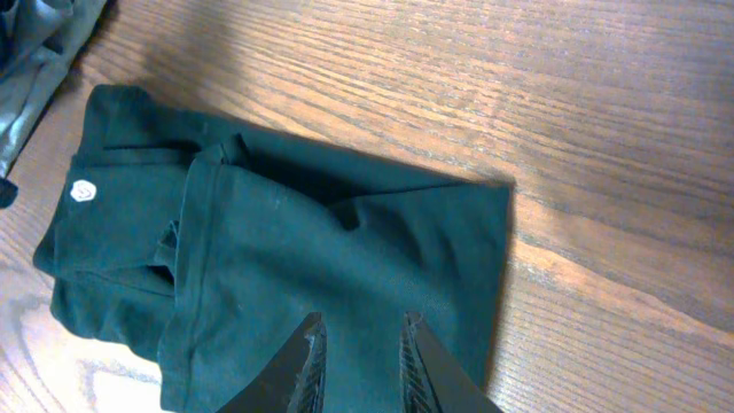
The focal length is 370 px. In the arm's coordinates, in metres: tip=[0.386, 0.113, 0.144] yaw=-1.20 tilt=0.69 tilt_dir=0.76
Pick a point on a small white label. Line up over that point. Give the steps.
Small white label: at (83, 194)
Spot straight below the gripper: (435, 306)
Error right in the image ≈ -0.273 m
Error up in the image ≈ 0.081 m
Image right, in the arm's axes = (cos(yaw), sin(yaw)) = (cos(-1.20), sin(-1.20)) = (0.362, -0.932)
Image up, in the arm's axes = (-sin(yaw), cos(yaw)) = (0.932, 0.362)
Move = error right · image right + error up · image up = -0.273 · (0.362, -0.932) + 0.081 · (0.932, 0.362) = (-0.023, 0.284) m
Target = tip + move = (0.386, 0.113) + (-0.023, 0.284) = (0.363, 0.397) m
Distance to move = √((-0.023)² + 0.284²) = 0.285 m
Lined up before the move (within 0.02 m)? 0.285 ≥ 0.02, so no
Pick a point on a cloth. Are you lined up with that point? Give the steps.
Cloth: at (243, 227)
Spot straight below the gripper: (435, 306)
Error right in the image ≈ -0.122 m
Error up in the image ≈ 0.050 m
Image right, in the arm's axes = (cos(yaw), sin(yaw)) = (cos(-1.20), sin(-1.20)) = (0.362, -0.932)
Image up, in the arm's axes = (-sin(yaw), cos(yaw)) = (0.932, 0.362)
Move = error right · image right + error up · image up = -0.122 · (0.362, -0.932) + 0.050 · (0.932, 0.362) = (0.002, 0.132) m
Target = tip + move = (0.386, 0.113) + (0.002, 0.132) = (0.388, 0.245) m
Distance to move = √(0.002² + 0.132²) = 0.132 m
Lined up (within 0.02 m)? 0.132 ≥ 0.02, so no
